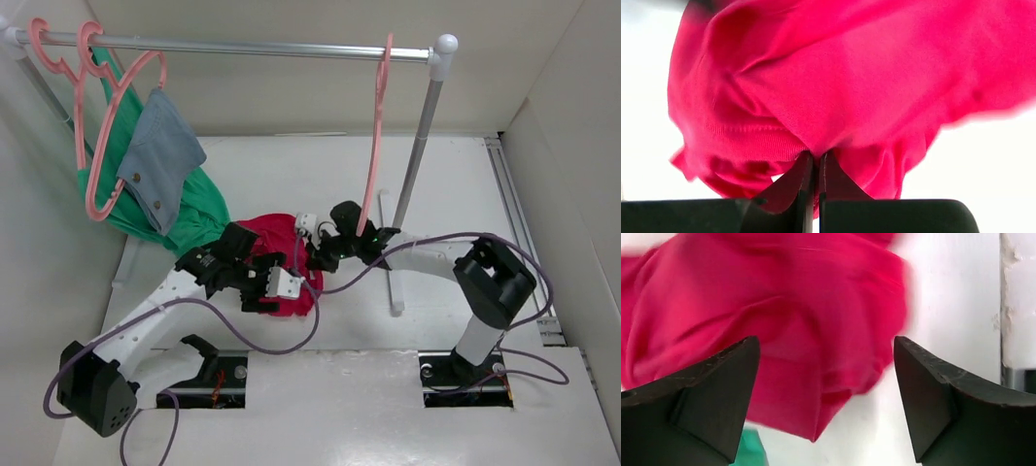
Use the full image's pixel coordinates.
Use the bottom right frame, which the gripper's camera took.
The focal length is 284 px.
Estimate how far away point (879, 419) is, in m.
0.26
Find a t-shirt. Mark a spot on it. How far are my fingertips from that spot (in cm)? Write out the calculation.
Where the fingertips would meet: pixel (824, 341), depth ≈ 14.9 cm
T-shirt: pixel (768, 276), depth ≈ 18.0 cm
Ahead = object depth - fingertip depth = 18.0 - 14.9 = 3.1 cm
Right of the fingertips ≈ -3.7 cm
Down from the fingertips ≈ -3.7 cm
Distance = sqrt(ahead^2 + right^2 + down^2) = sqrt(3.1^2 + (-3.7)^2 + (-3.7)^2) = 6.1 cm
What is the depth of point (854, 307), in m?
0.19
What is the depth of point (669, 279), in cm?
19.0
